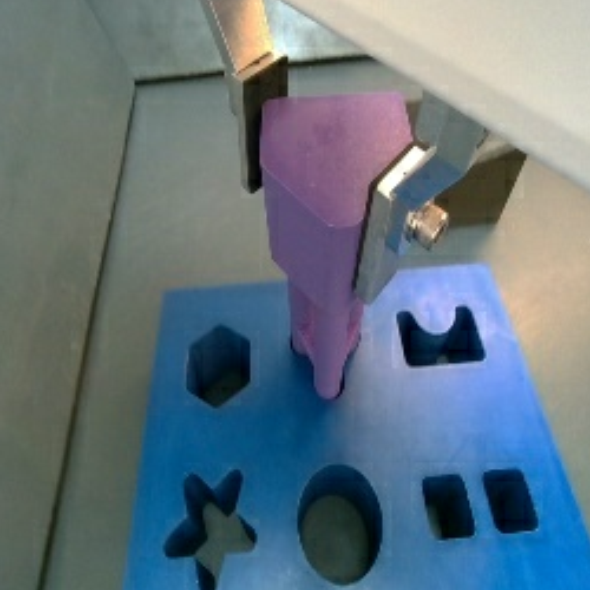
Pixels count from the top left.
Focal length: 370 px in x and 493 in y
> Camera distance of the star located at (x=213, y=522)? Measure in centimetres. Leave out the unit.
23.3
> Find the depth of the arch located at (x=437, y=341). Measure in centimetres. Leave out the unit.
24.1
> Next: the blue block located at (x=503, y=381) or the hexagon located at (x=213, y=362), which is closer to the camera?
blue block
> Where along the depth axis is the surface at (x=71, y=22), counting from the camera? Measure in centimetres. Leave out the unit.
37.7
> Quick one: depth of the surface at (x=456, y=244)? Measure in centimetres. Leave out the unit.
33.4
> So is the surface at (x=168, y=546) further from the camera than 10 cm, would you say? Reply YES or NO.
YES
